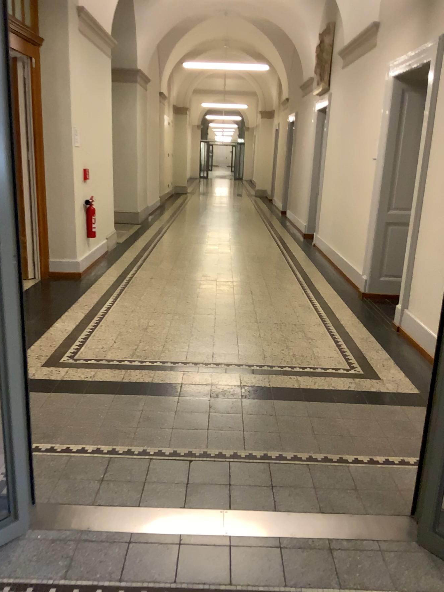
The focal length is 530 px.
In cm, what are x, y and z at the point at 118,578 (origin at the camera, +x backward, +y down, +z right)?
(-194, 102, -38)

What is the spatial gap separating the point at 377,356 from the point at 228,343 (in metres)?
1.20

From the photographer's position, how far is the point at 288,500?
2.42m

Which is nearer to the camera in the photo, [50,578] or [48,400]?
[50,578]

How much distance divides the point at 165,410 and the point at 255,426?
56cm

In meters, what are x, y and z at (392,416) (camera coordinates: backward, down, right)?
(-3.25, 0.73, 1.04)

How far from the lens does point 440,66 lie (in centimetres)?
423

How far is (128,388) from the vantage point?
353 cm

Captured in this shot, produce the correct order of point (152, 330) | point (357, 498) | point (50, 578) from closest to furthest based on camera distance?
point (50, 578), point (357, 498), point (152, 330)

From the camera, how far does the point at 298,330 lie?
15.6ft

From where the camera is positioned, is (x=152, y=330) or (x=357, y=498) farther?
(x=152, y=330)

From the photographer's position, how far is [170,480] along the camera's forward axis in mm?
2538

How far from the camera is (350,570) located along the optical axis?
2027mm

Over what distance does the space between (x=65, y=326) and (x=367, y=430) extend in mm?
2796

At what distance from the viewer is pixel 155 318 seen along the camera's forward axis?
4969 millimetres

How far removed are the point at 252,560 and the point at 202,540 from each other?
215 millimetres

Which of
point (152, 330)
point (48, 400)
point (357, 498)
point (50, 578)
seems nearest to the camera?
point (50, 578)

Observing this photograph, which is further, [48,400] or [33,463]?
[48,400]

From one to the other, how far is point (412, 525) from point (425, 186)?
3132 millimetres

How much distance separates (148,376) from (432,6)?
388 cm

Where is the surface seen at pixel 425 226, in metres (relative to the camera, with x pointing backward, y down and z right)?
(-4.56, -0.60, 1.75)

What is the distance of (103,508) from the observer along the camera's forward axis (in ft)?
7.55

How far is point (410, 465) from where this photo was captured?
108 inches
